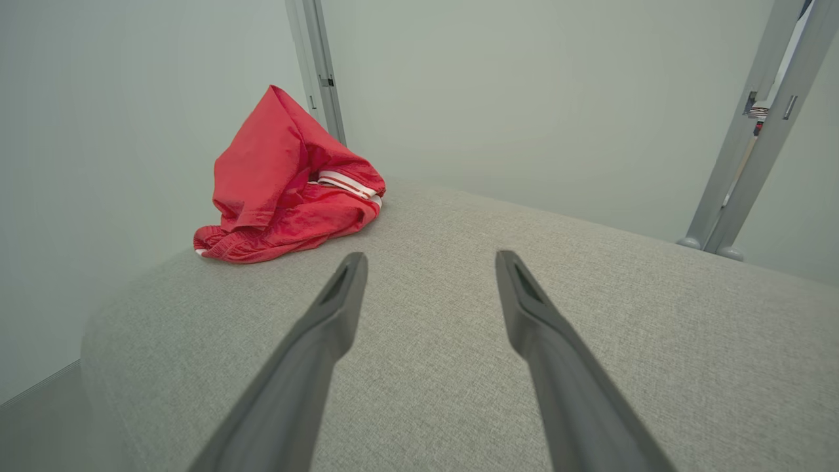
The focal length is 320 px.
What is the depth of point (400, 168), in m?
0.985
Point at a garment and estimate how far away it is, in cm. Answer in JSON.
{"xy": [282, 189], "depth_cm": 38.8}
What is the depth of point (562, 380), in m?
0.068
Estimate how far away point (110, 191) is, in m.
0.612
